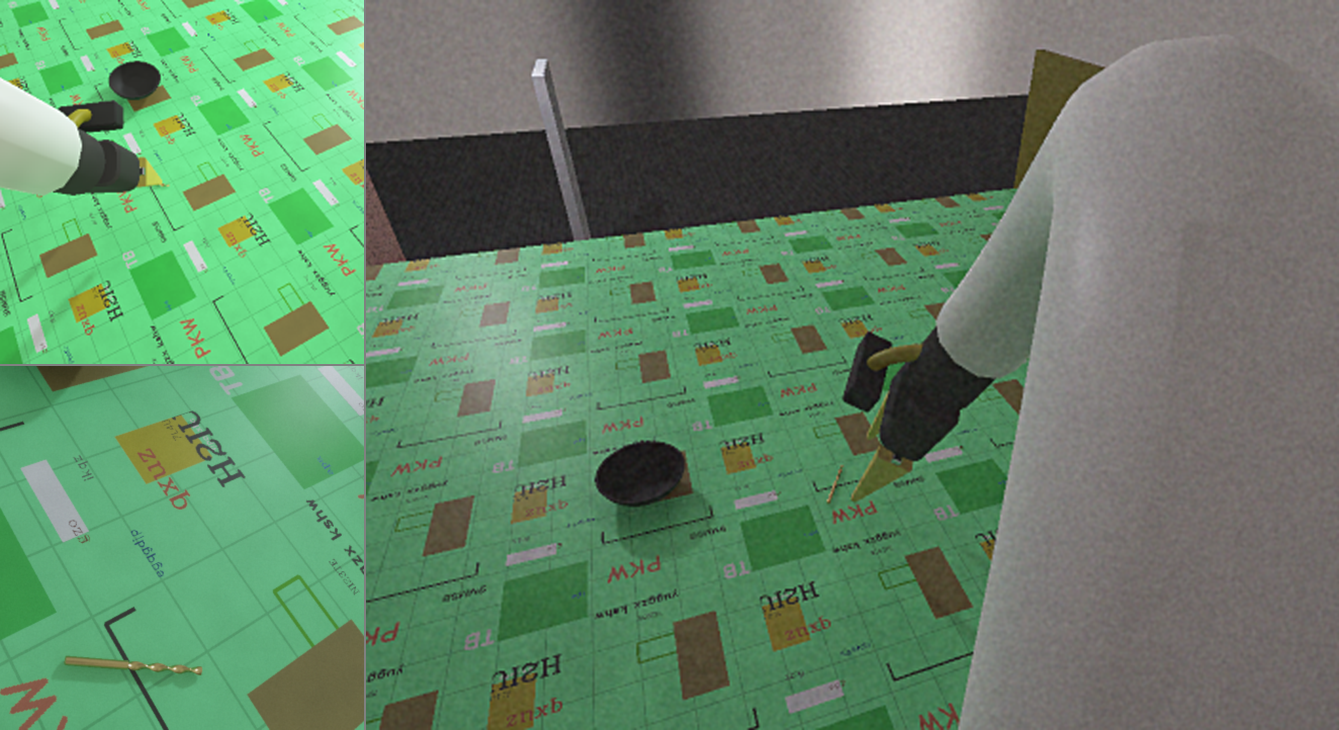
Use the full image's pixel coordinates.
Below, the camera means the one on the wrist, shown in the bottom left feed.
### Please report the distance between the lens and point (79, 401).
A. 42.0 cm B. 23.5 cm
B

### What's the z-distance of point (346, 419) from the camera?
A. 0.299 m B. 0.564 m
A

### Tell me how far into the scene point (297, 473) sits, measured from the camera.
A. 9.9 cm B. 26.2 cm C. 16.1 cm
B

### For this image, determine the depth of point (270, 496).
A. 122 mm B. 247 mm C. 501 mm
B

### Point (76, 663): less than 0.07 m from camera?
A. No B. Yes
A

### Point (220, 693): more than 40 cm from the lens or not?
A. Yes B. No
B

